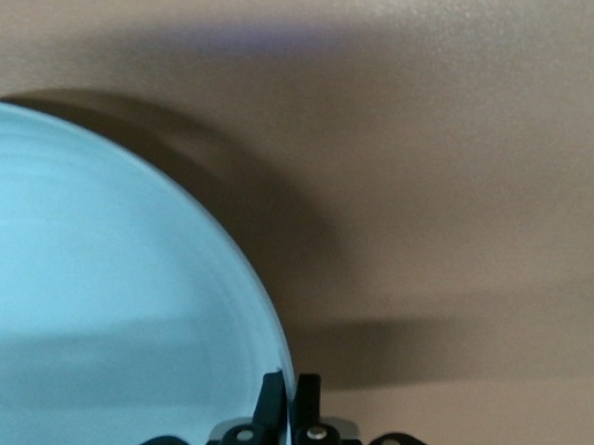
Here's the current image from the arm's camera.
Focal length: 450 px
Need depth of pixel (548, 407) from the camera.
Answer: Maybe 0.166 metres.
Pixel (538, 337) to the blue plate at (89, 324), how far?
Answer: Roughly 0.167 metres in a straight line.
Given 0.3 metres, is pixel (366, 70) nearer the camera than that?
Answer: yes
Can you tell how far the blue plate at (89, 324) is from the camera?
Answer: About 0.171 metres.
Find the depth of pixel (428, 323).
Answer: Roughly 0.159 metres.
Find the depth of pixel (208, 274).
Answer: It's roughly 0.158 metres from the lens.
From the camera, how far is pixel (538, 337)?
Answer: The camera is 0.156 metres from pixel (538, 337).
